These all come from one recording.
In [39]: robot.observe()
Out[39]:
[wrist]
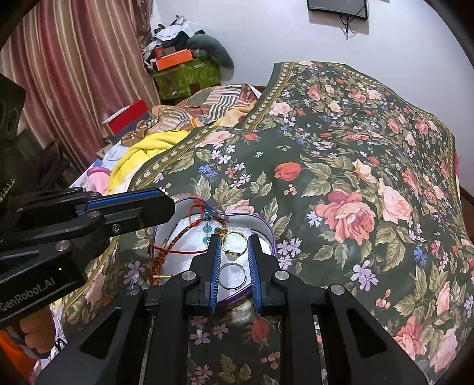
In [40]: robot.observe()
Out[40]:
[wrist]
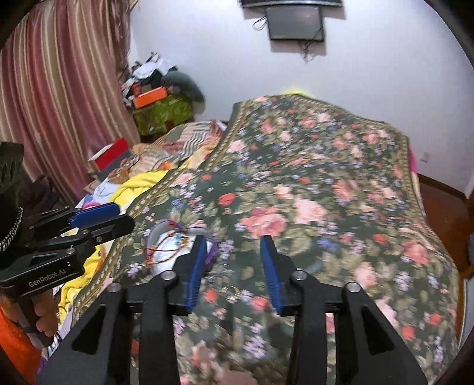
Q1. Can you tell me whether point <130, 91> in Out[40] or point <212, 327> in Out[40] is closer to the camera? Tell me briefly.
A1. Should be point <212, 327> in Out[40].

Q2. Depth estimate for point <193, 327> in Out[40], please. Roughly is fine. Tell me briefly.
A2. About 174 mm from the camera.

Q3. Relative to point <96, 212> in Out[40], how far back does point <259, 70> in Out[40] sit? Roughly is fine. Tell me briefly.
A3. Estimated 1032 mm.

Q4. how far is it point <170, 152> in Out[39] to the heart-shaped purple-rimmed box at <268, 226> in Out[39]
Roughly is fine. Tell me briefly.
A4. 214 mm

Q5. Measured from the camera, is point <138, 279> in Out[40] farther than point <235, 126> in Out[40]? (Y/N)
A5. N.

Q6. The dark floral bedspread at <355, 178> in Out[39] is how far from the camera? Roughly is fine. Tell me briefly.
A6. The dark floral bedspread at <355, 178> in Out[39] sits about 163 mm away.

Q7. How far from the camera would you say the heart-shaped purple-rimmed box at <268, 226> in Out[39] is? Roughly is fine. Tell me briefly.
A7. I'd say 135 mm.

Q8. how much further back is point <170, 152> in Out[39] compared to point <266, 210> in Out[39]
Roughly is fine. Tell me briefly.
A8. Something like 107 mm.

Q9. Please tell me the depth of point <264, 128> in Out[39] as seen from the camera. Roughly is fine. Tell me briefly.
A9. Maybe 381 mm.

